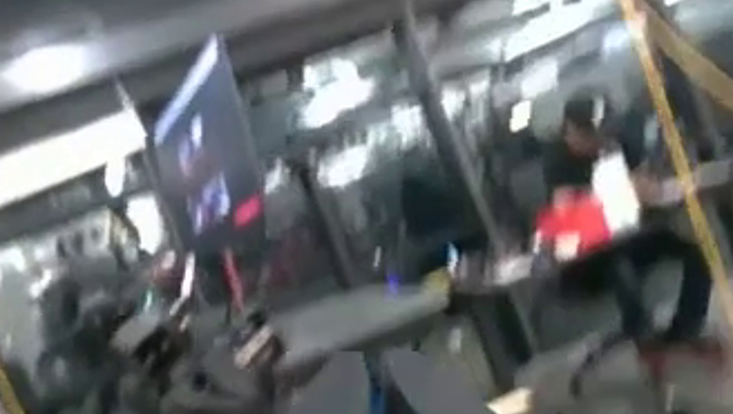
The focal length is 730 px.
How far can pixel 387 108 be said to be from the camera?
4035 millimetres

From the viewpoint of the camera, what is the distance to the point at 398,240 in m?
3.948

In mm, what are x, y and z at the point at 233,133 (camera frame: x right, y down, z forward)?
(-228, -124, 1230)

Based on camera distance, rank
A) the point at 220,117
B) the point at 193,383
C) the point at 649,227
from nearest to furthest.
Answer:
the point at 193,383 < the point at 220,117 < the point at 649,227

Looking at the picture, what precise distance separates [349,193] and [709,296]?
5.865 feet

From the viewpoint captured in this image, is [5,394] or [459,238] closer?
[5,394]

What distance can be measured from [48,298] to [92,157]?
30.50 inches

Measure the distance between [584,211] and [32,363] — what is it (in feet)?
9.078

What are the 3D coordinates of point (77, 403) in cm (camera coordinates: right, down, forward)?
(-150.1, 101.8, 357.7)

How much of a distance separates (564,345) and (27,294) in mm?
2805

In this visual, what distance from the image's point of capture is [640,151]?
3643mm

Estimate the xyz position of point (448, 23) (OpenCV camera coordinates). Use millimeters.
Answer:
(439, -1008, 4142)

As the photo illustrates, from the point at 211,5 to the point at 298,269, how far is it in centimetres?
149.9

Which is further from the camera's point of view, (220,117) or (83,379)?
(83,379)

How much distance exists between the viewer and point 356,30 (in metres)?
3.996

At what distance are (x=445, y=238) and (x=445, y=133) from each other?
1.901ft

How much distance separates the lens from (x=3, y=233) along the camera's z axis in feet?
11.854

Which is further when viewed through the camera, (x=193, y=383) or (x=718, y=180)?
(x=718, y=180)

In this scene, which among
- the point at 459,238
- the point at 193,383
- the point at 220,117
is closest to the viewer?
the point at 193,383

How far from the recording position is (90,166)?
3.718 meters

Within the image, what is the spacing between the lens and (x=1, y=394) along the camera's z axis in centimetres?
343.0

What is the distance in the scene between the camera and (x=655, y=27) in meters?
4.453

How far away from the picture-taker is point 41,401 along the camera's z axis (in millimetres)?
3540
